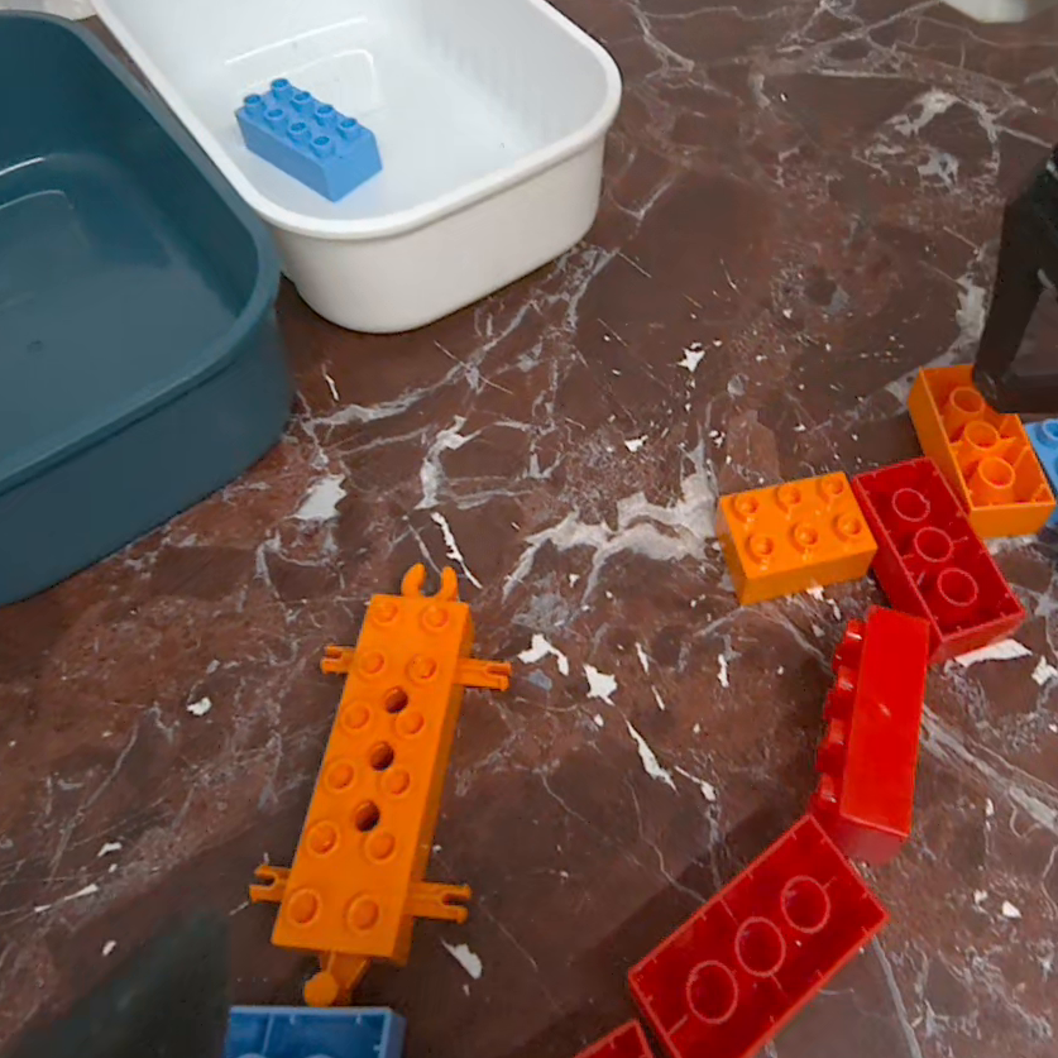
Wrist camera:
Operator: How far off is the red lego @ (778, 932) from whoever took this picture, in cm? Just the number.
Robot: 22.0
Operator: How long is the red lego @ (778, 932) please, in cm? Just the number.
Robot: 6.4
